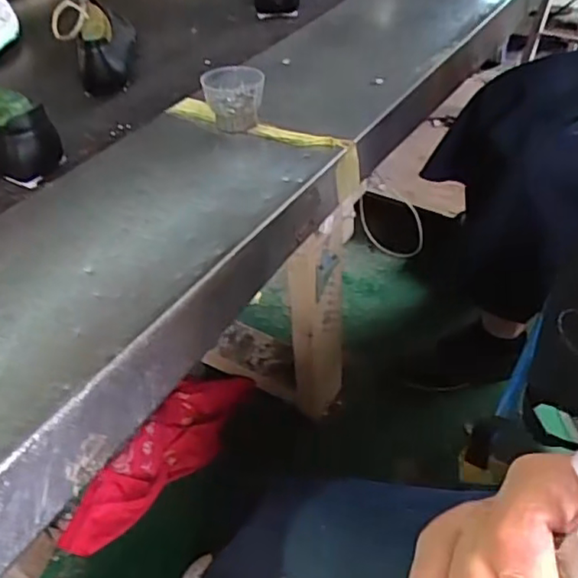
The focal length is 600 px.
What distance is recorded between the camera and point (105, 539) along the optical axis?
1030 mm

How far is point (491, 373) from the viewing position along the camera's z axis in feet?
3.98

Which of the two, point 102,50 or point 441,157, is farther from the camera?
point 441,157

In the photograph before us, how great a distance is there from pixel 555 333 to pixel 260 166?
345 millimetres

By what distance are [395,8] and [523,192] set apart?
1.140 ft

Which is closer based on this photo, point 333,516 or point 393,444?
point 333,516

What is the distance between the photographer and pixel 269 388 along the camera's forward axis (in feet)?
3.90

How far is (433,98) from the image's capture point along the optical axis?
73.1cm

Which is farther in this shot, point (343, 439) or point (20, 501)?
point (343, 439)

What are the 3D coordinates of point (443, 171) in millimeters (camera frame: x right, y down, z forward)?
(270, -205, 1053)

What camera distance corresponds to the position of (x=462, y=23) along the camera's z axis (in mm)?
813

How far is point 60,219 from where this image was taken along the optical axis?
539 mm

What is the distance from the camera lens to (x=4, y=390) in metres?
0.40

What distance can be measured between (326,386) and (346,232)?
32.0 centimetres

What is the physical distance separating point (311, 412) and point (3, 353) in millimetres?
795

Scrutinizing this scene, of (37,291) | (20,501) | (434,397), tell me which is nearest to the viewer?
(20,501)

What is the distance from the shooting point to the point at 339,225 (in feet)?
3.04

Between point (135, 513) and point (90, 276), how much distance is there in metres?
0.72

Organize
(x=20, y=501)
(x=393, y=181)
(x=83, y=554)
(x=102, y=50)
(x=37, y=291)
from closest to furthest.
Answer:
(x=20, y=501)
(x=37, y=291)
(x=102, y=50)
(x=83, y=554)
(x=393, y=181)

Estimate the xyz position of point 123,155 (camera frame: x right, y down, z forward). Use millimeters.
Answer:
(-167, -135, 611)

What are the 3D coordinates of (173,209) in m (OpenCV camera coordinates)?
(-0.102, -0.070, 0.533)

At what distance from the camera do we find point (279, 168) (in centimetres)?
57.2

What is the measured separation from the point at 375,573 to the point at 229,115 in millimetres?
446
